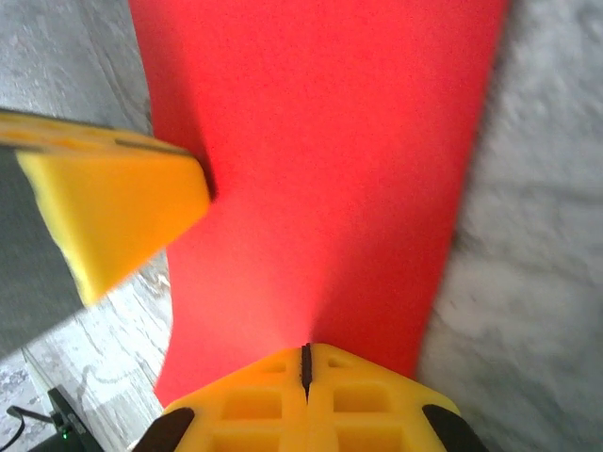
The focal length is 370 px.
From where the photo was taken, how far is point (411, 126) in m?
0.059

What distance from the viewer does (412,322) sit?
0.071 m

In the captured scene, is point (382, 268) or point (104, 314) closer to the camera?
point (382, 268)

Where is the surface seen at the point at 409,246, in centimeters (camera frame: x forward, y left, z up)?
(6.6, -1.9, -0.4)

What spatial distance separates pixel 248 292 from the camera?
0.345 ft

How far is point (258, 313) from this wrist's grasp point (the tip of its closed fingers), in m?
0.021

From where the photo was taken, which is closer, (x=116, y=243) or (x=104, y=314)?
(x=116, y=243)

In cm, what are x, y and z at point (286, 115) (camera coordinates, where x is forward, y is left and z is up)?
(7.6, 0.3, 2.3)

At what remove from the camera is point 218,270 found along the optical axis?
4.42 inches

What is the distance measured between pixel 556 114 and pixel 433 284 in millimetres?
33

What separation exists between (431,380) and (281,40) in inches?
2.87

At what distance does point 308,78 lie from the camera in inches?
2.72

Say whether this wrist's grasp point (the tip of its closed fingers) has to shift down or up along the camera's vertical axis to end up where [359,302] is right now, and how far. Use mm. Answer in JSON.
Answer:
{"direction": "up", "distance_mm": 19}

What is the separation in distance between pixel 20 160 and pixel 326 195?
0.196 ft

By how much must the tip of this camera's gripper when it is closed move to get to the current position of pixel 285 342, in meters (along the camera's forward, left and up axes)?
(0.007, 0.006, 0.004)

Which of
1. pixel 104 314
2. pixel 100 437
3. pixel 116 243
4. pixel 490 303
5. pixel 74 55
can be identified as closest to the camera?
pixel 490 303

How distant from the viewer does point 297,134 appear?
0.075 metres

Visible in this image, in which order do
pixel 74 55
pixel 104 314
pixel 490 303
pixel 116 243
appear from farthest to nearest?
1. pixel 104 314
2. pixel 74 55
3. pixel 116 243
4. pixel 490 303

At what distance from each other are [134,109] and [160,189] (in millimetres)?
46

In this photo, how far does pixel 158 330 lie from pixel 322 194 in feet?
0.409

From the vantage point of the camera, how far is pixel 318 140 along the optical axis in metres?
0.072

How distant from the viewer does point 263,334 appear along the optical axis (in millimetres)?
107

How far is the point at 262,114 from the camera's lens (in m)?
0.080

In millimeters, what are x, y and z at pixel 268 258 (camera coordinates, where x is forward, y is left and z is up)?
(95, 9, -8)

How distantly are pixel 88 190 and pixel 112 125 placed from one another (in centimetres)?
6.7

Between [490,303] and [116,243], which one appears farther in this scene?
[116,243]

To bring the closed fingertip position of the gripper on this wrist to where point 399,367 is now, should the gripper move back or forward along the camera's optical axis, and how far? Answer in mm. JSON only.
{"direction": "back", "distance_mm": 17}
